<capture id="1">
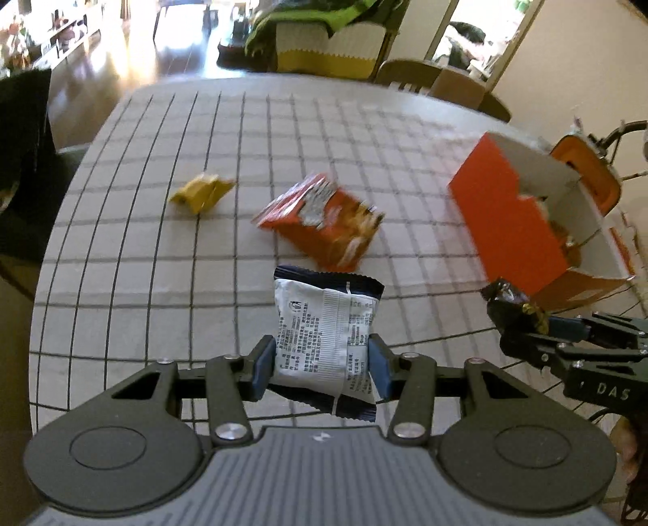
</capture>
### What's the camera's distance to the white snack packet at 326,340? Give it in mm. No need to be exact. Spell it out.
one hundred thirty-one millimetres

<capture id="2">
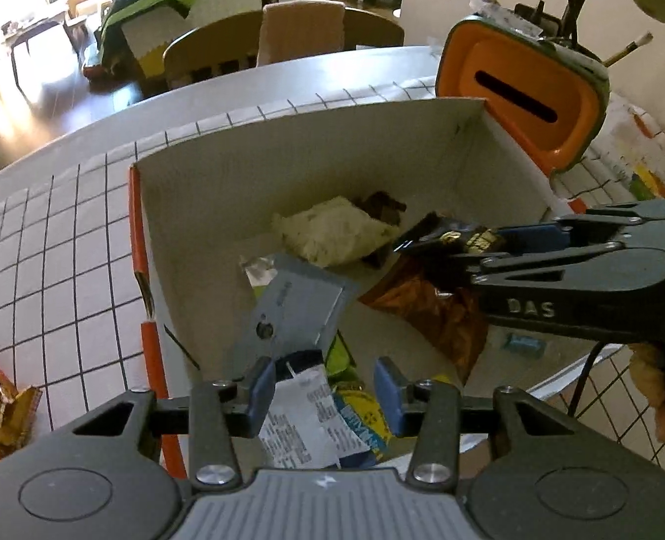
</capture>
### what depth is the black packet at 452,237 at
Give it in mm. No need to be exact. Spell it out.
two hundred three millimetres

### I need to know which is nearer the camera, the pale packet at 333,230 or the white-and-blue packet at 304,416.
the white-and-blue packet

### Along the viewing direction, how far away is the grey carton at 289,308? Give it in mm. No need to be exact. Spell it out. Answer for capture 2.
two hundred twenty-five millimetres

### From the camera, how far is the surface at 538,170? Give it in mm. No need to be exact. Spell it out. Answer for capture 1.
three hundred seventy-two millimetres

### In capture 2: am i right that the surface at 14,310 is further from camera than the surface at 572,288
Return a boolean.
true

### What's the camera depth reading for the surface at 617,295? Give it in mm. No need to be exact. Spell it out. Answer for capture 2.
ninety-four millimetres

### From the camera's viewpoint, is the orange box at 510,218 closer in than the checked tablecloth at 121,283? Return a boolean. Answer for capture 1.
false

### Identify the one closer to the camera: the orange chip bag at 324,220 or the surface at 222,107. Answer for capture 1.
the orange chip bag at 324,220

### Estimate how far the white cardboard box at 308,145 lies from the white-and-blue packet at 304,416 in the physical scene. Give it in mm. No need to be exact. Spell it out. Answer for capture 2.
one hundred seventy-seven millimetres

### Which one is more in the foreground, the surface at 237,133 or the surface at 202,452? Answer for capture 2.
the surface at 202,452

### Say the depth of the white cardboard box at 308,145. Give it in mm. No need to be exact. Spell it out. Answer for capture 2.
two hundred forty-nine millimetres

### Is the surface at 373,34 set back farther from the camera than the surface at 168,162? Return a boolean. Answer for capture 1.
true

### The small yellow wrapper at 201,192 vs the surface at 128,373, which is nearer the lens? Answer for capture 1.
the surface at 128,373

